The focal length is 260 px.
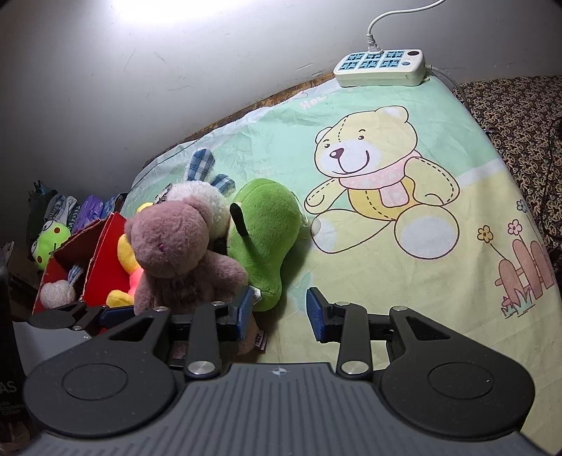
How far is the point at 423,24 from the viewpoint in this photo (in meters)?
0.370

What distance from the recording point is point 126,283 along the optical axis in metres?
0.268

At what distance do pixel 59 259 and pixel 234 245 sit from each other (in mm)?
434

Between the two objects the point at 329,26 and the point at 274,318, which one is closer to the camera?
the point at 274,318

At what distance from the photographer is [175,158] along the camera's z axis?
57.0 cm

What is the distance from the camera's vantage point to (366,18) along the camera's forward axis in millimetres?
386

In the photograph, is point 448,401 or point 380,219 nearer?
point 448,401

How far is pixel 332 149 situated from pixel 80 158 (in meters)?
0.842

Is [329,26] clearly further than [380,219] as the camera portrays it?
Yes

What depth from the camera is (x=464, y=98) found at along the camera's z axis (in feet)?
1.086

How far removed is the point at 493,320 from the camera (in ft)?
0.492

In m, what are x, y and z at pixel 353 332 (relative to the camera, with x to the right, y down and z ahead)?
(0.023, 0.033, 0.075)

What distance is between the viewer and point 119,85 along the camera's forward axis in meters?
0.501

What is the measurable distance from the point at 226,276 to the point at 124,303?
0.389 ft

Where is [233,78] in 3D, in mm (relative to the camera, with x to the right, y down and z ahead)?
(-107, -340, 519)

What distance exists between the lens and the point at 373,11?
36.9 cm

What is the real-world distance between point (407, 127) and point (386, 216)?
146mm

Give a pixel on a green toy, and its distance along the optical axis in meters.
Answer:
[263, 238], 0.237 meters
